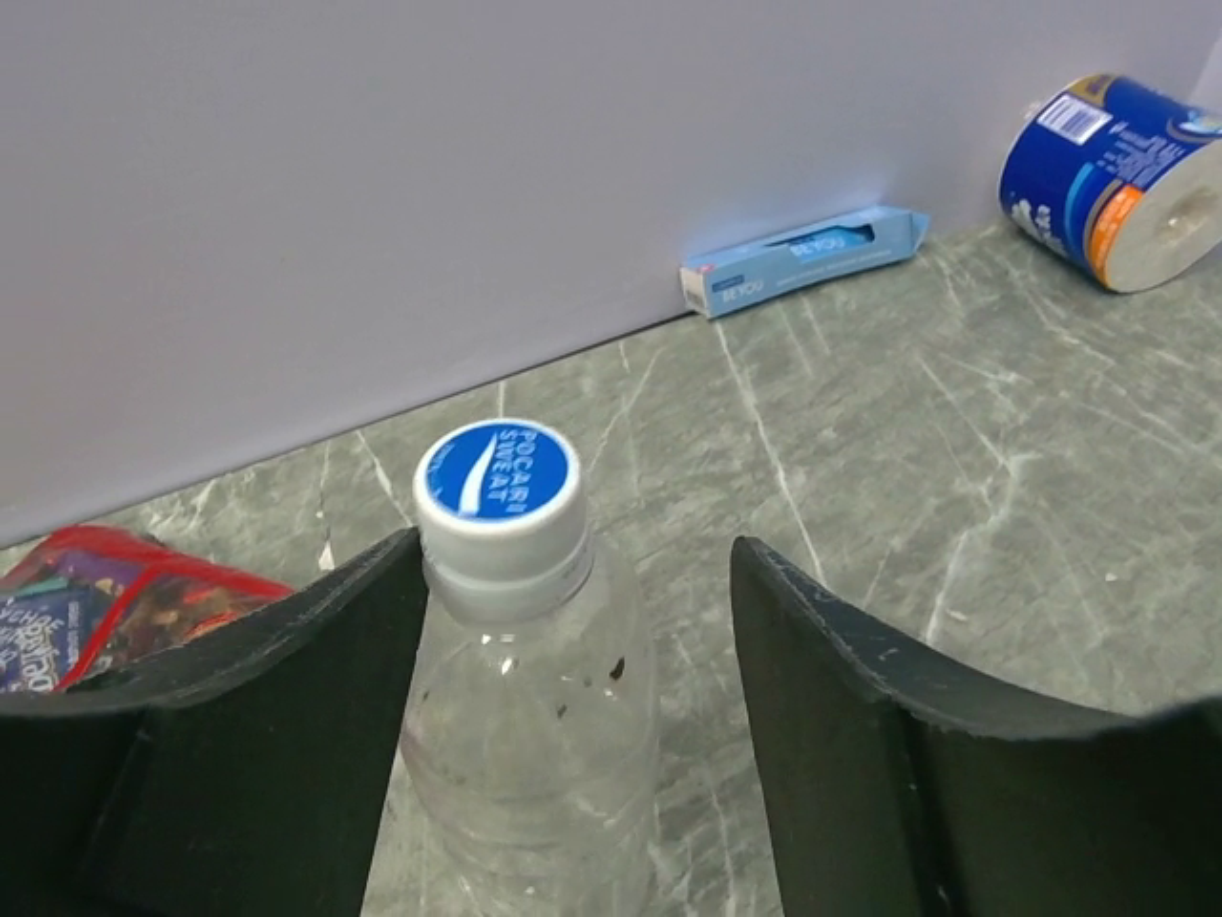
Tell me how wide the blue-and-white cap is. Round it.
0.03 m
Tell me which of the bottle and the blue-and-white cap is more distant from the lens.
the bottle
What's the distance to the red snack packet from the camera position? Round it.
0.31 m
